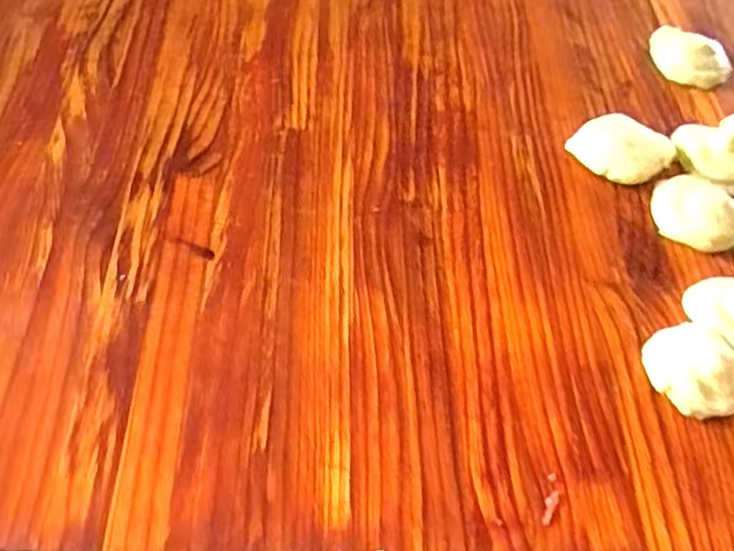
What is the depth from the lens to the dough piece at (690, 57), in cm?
75.1
